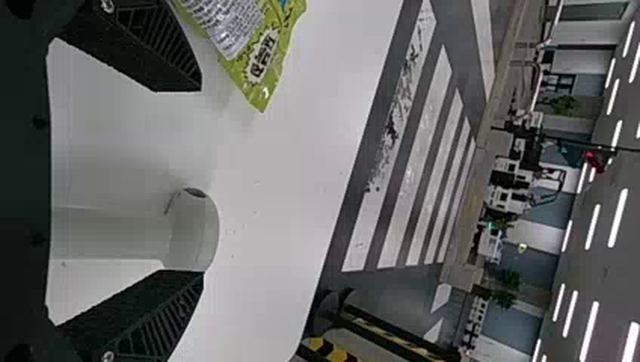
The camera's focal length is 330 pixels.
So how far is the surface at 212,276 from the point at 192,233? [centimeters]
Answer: 13.3 centimeters
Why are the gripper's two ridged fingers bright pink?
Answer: They aren't pink; the ridged fingers are black.
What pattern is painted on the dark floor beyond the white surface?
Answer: It has a row of parallel white stripes, like a pedestrian crossing.
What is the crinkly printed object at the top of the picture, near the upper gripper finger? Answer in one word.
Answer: Packet
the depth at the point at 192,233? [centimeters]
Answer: 24.0 centimeters
